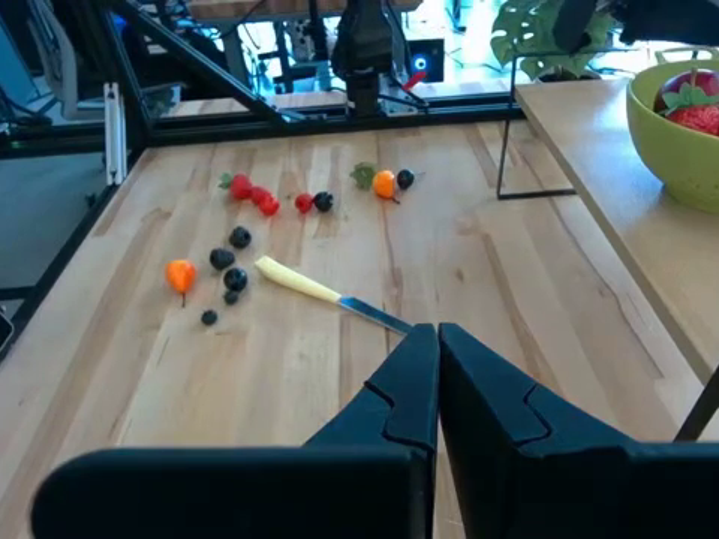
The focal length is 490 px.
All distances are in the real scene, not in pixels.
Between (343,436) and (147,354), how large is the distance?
452mm

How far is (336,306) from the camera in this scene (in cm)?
49.0

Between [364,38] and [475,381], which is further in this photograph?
[364,38]

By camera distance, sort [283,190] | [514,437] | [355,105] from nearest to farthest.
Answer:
1. [514,437]
2. [283,190]
3. [355,105]

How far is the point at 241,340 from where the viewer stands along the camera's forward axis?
467mm

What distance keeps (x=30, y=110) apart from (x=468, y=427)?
0.959 meters

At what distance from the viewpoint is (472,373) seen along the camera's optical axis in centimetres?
7.9

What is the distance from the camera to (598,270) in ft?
1.620

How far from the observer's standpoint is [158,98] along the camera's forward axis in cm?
82.0

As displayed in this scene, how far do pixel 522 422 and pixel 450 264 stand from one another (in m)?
0.469

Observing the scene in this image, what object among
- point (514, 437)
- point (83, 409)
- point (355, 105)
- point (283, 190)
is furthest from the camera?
point (355, 105)

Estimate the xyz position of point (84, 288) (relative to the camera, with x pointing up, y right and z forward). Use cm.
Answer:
(-2.0, -29.6, 54.8)

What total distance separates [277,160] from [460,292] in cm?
37.9

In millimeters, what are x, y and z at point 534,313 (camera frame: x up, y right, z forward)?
(-43, 169, 458)

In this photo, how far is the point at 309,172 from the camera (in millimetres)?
698

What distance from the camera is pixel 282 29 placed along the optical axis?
1.890 meters

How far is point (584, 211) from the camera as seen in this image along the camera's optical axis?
574mm

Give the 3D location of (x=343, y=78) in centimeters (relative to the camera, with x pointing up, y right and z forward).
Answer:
(29.6, -2.3, 75.6)

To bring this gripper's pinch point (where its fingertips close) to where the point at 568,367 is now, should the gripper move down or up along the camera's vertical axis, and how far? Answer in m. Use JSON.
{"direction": "down", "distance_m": 0.067}

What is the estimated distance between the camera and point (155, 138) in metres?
0.790

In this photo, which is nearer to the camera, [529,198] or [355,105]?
[529,198]

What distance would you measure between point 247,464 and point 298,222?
1.908 feet

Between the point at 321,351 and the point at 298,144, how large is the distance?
1.396ft

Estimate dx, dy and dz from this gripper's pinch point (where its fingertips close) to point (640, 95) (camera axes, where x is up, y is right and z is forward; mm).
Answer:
(144, 182, 224)

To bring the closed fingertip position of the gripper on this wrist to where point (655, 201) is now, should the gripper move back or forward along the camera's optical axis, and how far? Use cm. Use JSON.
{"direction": "forward", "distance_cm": 22.7}

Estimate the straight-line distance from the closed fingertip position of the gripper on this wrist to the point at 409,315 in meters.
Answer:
0.366

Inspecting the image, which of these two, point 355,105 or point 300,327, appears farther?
point 355,105
